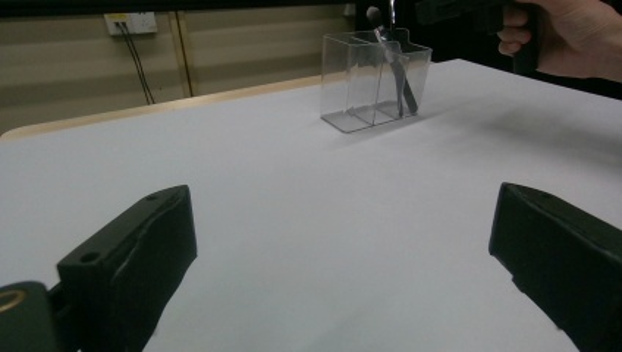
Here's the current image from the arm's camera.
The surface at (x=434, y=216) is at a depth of 10.1 inches.
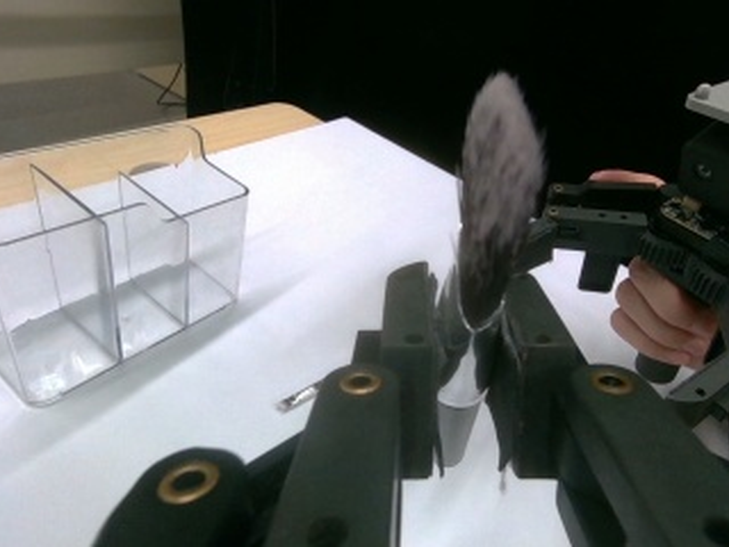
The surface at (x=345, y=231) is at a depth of 16.9 inches.
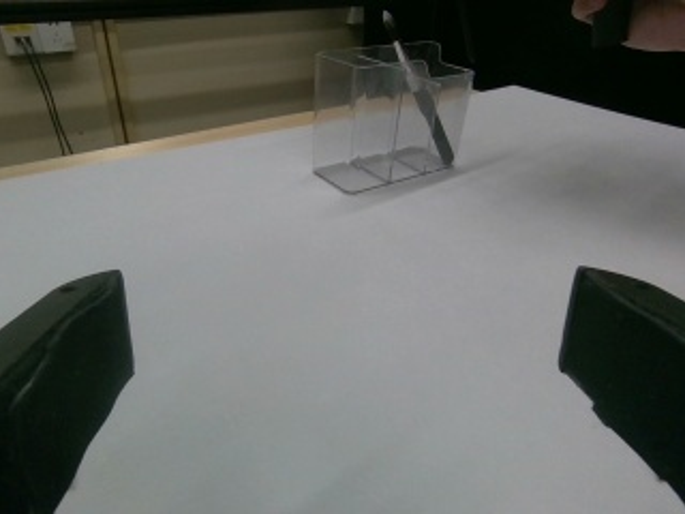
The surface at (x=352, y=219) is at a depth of 13.7 inches.
